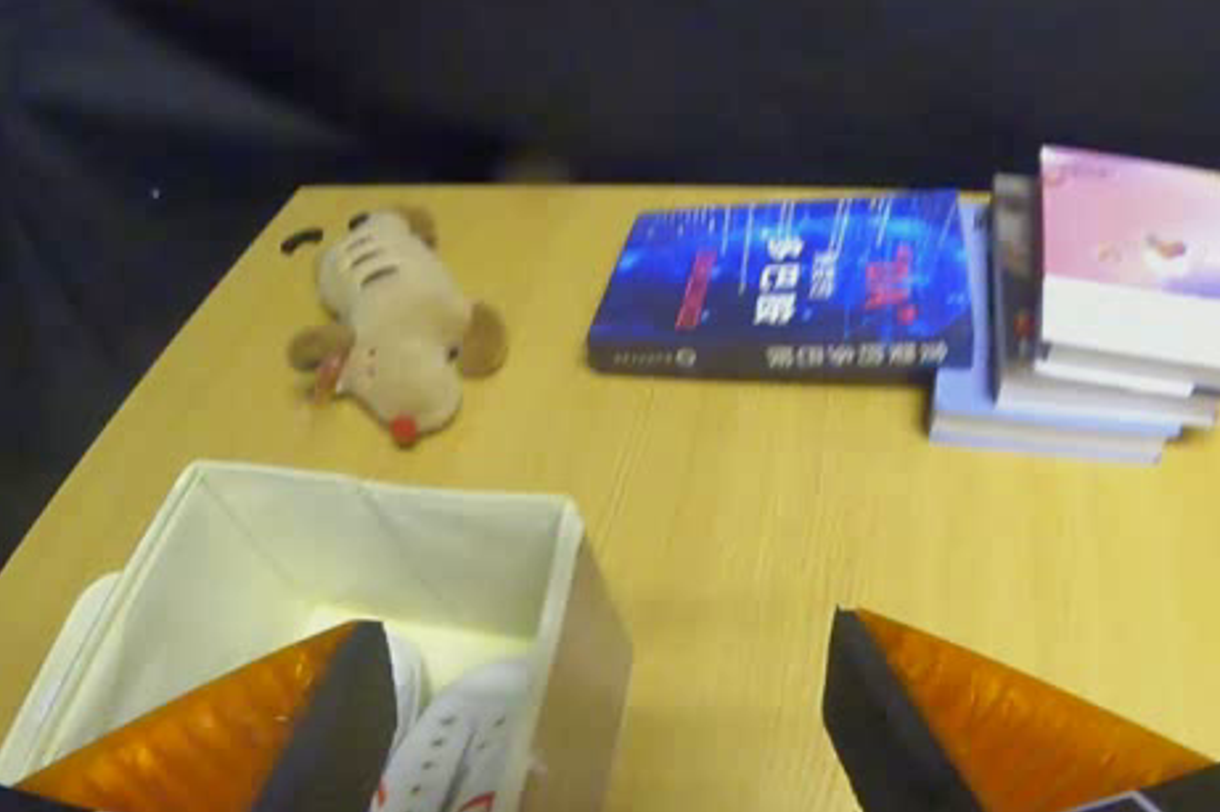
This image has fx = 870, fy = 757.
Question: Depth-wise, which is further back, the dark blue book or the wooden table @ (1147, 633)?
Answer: dark blue book

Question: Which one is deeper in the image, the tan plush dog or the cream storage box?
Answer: tan plush dog

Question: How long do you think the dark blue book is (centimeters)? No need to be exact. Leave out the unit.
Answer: 28

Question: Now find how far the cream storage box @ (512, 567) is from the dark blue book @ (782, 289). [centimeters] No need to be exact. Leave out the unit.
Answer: 33

